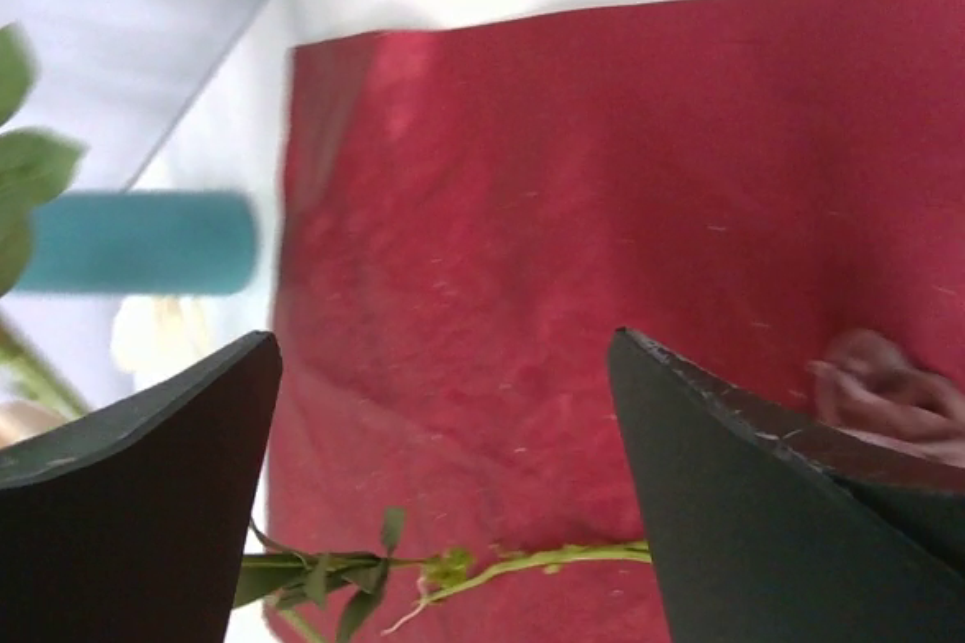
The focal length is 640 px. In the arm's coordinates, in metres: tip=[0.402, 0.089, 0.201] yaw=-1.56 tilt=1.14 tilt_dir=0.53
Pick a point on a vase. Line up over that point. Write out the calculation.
Vase: pixel (161, 243)
Going straight down, the gripper lands at: (756, 315)
Error right in the picture ≈ -0.433 m
Error up in the picture ≈ 0.050 m
Picture right, in the arm's axes = (cos(yaw), sin(yaw)) = (cos(-1.56), sin(-1.56)) = (0.011, -1.000)
Picture up, in the arm's axes = (-sin(yaw), cos(yaw)) = (1.000, 0.011)
Move = error right × picture right + error up × picture up = -0.433 × (0.011, -1.000) + 0.050 × (1.000, 0.011) = (0.045, 0.434) m
Target = tip + move = (0.402, 0.089) + (0.045, 0.434) = (0.447, 0.523) m
Distance to move = √(0.045² + 0.434²) = 0.436 m
Lined up before moving (within 0.02 m)? 0.436 ≥ 0.02, so no
